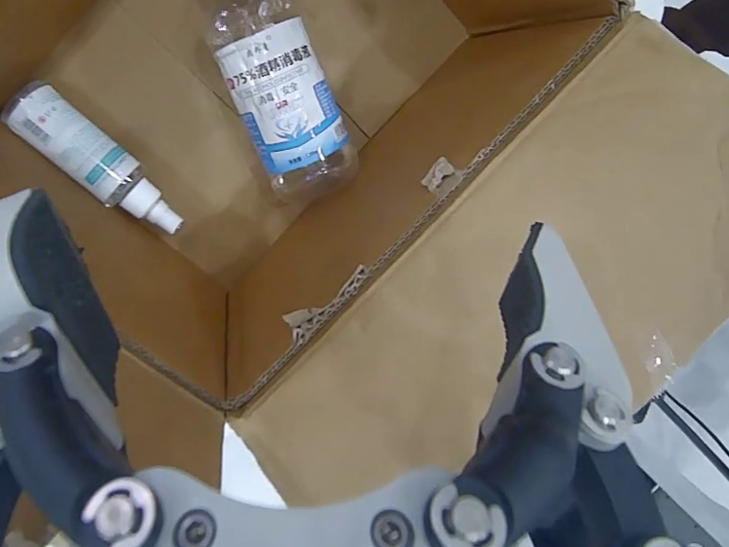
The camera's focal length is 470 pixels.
1. Set the gripper width for the small white spray bottle seen at 82,153: how wide is it? Roughly is fine. Answer in a sentence.
From the image, the width of the small white spray bottle seen at 82,153 is estimated at 0.04 metres.
2. What is the longest dimension of the small white spray bottle seen at 82,153? Roughly is fine. Answer in a sentence.
In real life, the small white spray bottle seen at 82,153 is about 0.14 metres long.
3. Let me know the depth of the small white spray bottle seen at 82,153. Roughly is fine. Answer in a sentence.
From the lens, the small white spray bottle seen at 82,153 is about 0.32 metres away.
